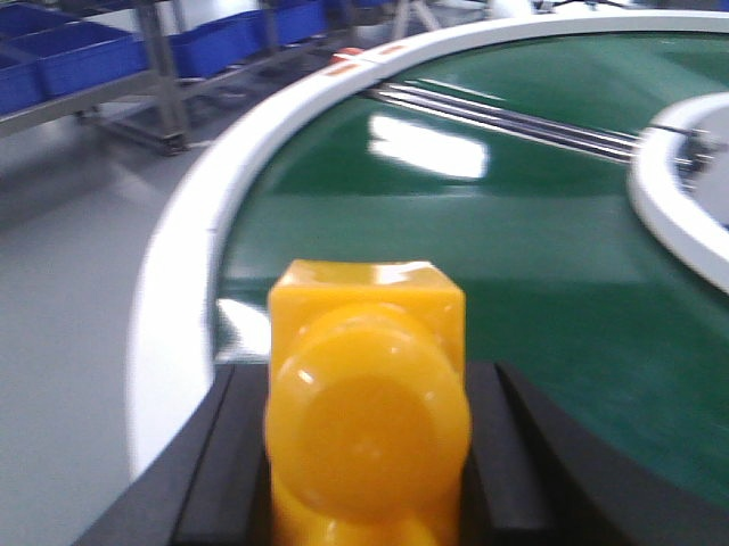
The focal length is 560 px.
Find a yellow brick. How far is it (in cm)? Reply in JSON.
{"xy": [367, 393], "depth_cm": 8.0}
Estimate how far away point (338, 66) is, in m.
1.053
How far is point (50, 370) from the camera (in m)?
1.568
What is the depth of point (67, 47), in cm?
244.7
